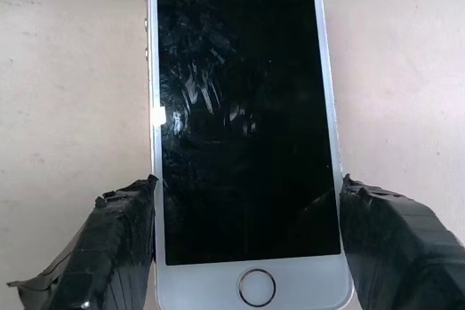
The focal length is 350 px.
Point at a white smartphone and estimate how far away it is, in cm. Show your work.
Location: (243, 124)
Edge pixels: (151, 139), (336, 133)
Apparent size = √((336 - 151)² + (139 - 133)²) = 185 px
Real size ≈ 5.4 cm
Depth = focal length × real size / apparent size = 350 × 5.4 / 185 = 10.2 cm
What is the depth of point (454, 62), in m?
0.136
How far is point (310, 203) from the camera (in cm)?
9.9
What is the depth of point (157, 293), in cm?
9.5
